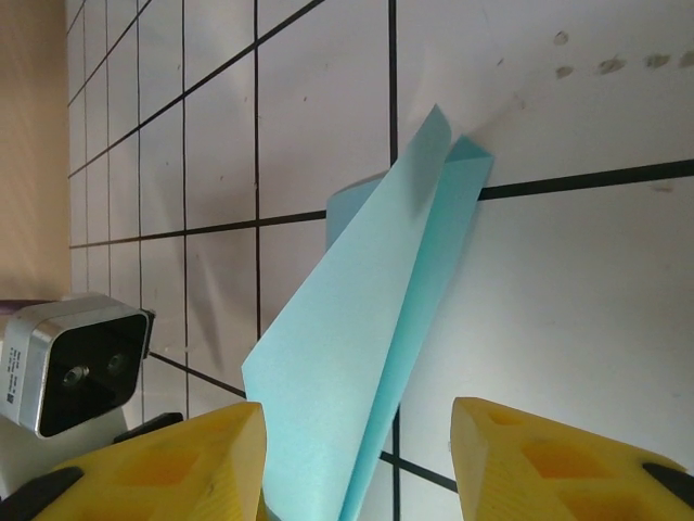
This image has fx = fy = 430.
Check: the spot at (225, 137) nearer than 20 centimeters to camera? No.
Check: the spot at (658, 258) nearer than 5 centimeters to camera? No.
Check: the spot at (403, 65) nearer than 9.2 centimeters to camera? No.
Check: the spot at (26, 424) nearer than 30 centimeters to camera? Yes.
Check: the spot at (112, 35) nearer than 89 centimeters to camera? Yes.
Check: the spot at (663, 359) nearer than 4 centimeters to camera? No.
